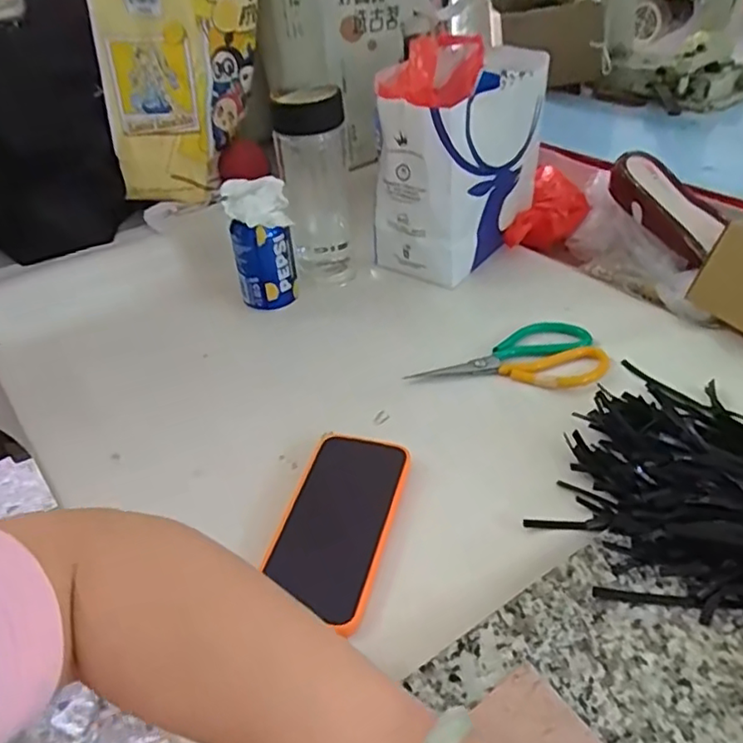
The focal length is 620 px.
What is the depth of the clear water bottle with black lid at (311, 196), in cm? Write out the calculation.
Edges: (305, 88), (320, 281)
True span across the line of sight ≈ 21.7 cm
Span in the image = sqrt((320 - 305)^2 + (281 - 88)^2) = 194 px
Depth = focal length * true span / span in the image = 620 * 21.7 / 194 = 69.4 cm
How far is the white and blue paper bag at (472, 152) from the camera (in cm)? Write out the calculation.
Edges: (484, 52), (482, 263)
True span across the line of sight ≈ 25.1 cm
Span in the image = sqrt((484 - 482)^2 + (263 - 52)^2) = 211 px
Depth = focal length * true span / span in the image = 620 * 25.1 / 211 = 73.8 cm
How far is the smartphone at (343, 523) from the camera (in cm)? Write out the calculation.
Edges: (402, 446), (339, 634)
True span across the line of sight ≈ 15.1 cm
Span in the image = sqrt((402 - 339)^2 + (634 - 446)^2) = 198 px
Depth = focal length * true span / span in the image = 620 * 15.1 / 198 = 47.3 cm
